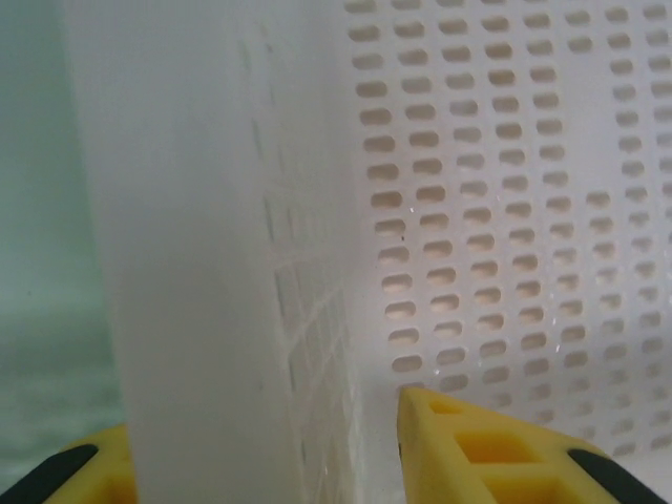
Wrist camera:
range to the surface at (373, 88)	5.5 inches
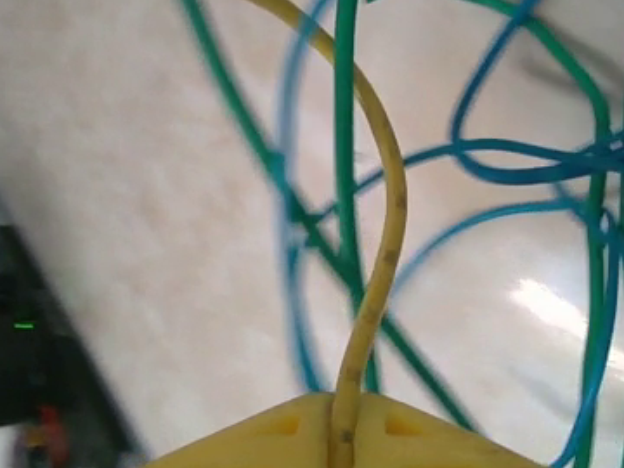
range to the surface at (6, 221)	17.9 inches
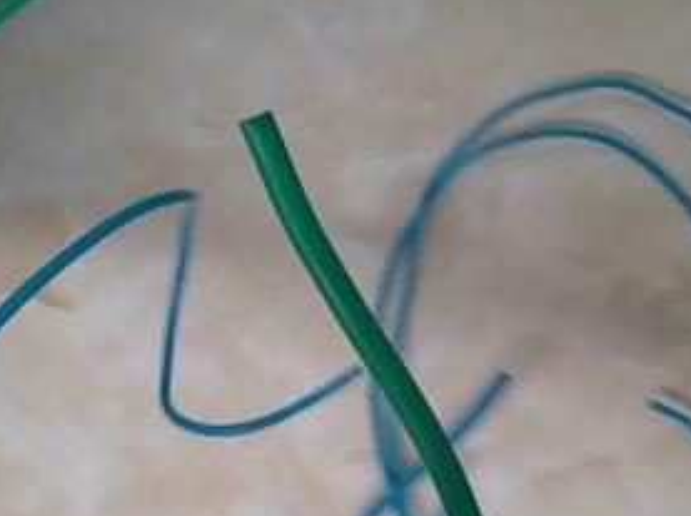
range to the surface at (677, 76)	8.2 inches
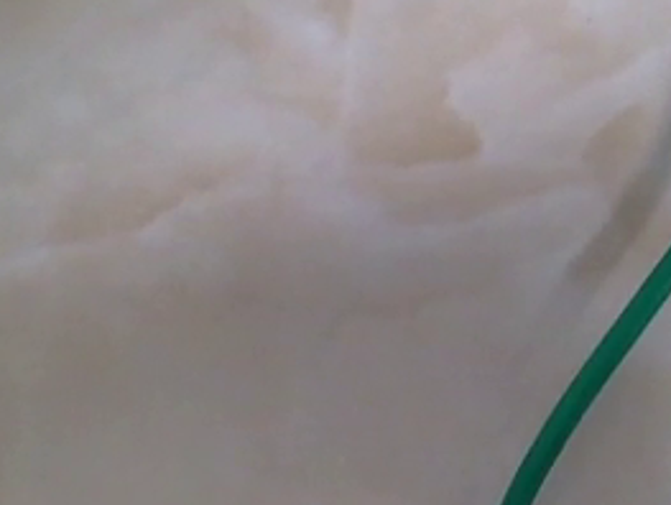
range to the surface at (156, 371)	4.6 inches
